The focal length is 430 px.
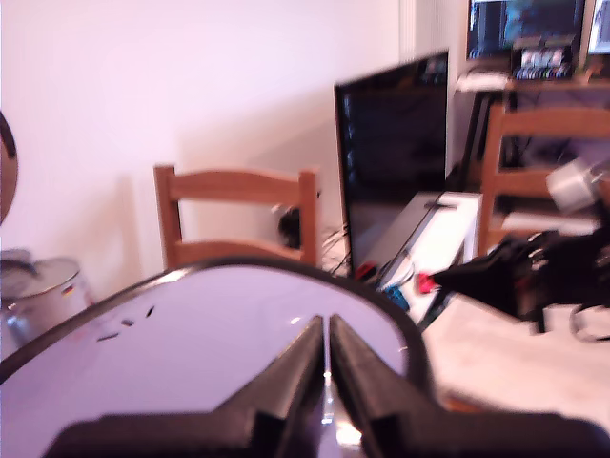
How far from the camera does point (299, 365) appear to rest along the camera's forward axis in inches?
3.84

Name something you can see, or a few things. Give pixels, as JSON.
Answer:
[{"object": "black monitor", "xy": [391, 153]}]

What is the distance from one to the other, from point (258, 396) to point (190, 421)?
0.029 m

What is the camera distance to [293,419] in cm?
8.1

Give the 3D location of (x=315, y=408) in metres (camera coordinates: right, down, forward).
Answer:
(0.002, 0.044, 0.105)

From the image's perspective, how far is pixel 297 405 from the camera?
84 millimetres

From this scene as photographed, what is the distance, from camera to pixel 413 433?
5.4 centimetres

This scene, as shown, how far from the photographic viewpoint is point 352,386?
0.090 metres

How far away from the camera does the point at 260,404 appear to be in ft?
0.268

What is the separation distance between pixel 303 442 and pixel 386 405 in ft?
0.073

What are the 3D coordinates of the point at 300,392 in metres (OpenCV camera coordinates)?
(-0.002, 0.034, 0.088)

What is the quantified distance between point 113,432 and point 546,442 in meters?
0.054

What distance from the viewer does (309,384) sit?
0.095 meters

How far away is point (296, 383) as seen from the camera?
90mm
